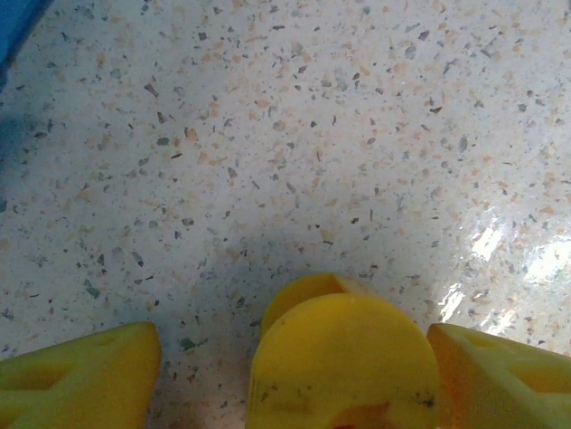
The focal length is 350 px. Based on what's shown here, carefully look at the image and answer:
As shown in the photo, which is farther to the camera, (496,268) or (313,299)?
(496,268)

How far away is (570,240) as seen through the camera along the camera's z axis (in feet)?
0.332

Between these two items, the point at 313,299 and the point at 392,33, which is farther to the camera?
the point at 392,33

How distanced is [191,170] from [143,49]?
39 mm

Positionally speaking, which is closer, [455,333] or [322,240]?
[455,333]

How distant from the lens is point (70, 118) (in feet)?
0.335

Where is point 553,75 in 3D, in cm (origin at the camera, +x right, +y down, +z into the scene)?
(7.9, -4.1, 10.2)

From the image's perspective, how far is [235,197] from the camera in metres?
0.102

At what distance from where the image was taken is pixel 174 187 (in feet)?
0.334

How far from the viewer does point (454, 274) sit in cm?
10.1

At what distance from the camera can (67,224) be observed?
0.333ft

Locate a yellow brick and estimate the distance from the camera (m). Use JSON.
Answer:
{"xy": [340, 358], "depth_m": 0.069}

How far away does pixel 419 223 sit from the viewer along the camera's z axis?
101mm

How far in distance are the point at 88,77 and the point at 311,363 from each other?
10.0 cm

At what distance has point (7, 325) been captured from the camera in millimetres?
101

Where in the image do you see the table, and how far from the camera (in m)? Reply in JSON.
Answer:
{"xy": [295, 132], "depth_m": 0.102}

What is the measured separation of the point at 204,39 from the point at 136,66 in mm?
21

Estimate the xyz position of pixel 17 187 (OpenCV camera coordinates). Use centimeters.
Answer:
(-7.8, -0.8, 10.2)
